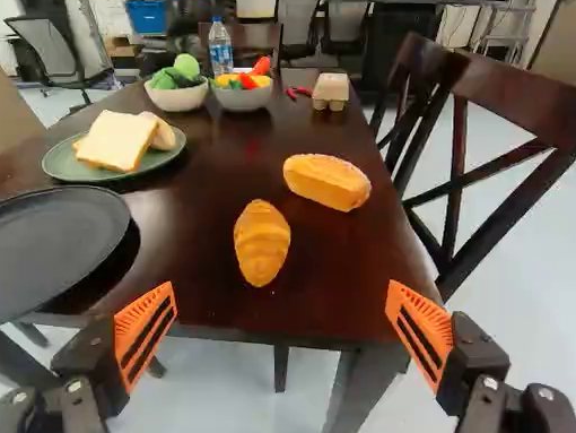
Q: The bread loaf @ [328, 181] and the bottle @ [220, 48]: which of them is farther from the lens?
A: The bottle
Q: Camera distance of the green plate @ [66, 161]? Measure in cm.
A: 50.1cm
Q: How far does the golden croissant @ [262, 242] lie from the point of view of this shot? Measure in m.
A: 0.292m
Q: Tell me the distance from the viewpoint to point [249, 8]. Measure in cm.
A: 334.6cm
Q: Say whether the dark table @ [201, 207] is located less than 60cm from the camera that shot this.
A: Yes
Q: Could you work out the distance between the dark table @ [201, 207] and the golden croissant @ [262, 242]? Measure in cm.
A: 15.7cm
